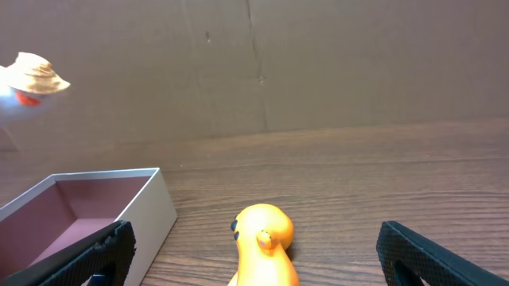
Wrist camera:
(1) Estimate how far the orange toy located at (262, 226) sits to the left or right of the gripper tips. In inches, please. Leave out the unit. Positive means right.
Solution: +0.4
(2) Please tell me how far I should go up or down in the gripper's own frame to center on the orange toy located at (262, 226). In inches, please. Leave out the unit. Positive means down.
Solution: +5.0
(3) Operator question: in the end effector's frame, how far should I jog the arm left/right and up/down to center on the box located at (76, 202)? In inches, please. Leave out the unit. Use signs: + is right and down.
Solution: -11.2, +7.4
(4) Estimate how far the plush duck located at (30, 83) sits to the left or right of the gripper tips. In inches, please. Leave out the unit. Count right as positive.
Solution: -8.5
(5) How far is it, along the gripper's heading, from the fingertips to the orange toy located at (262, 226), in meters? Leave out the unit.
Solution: 0.143
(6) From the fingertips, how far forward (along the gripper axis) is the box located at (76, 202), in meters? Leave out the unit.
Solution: 0.260
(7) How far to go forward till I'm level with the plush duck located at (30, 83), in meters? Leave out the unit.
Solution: 0.174
